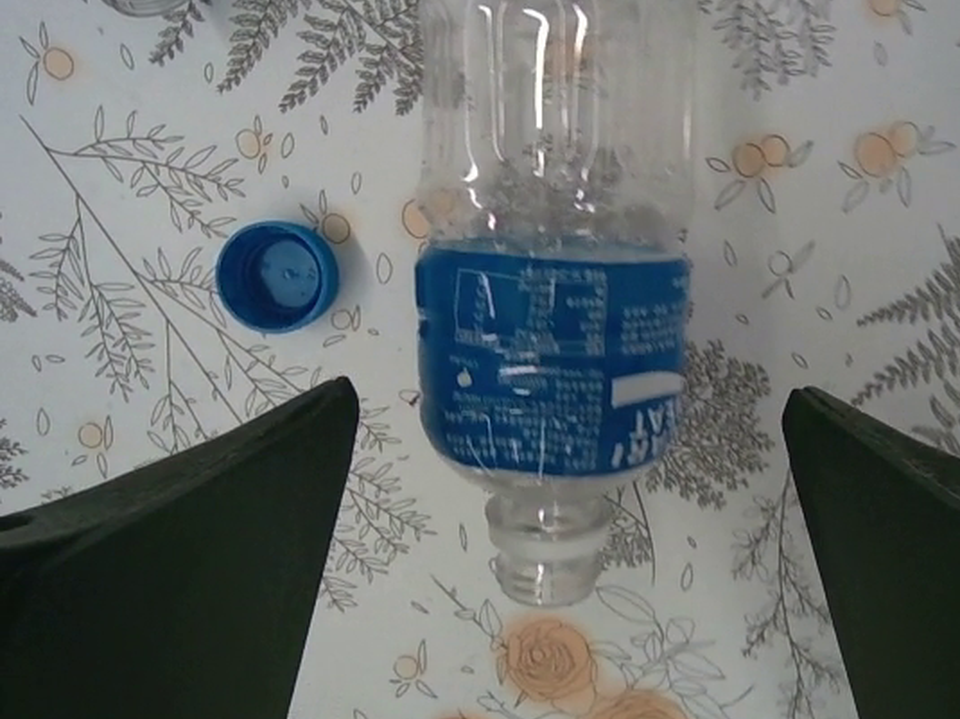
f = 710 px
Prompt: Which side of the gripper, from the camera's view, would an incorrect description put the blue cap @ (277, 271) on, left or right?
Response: right

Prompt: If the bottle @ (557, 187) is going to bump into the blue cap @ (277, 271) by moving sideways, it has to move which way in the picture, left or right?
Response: left

